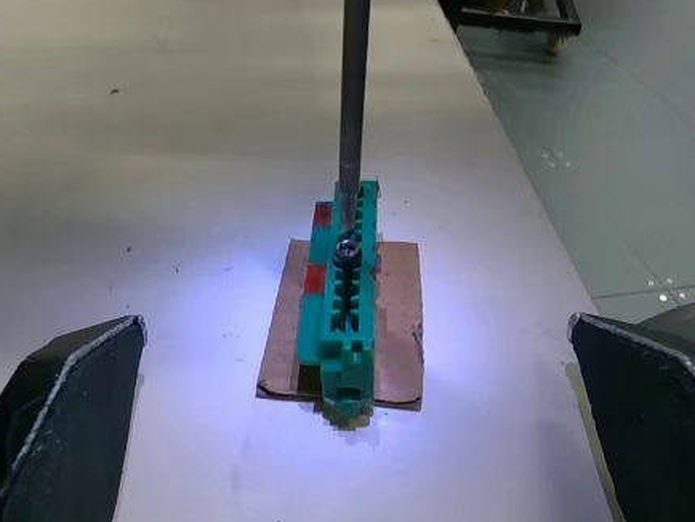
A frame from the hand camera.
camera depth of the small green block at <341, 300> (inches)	4.3
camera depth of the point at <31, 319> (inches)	4.6
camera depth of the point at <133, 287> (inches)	4.9
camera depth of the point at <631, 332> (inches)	3.5
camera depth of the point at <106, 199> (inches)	5.8
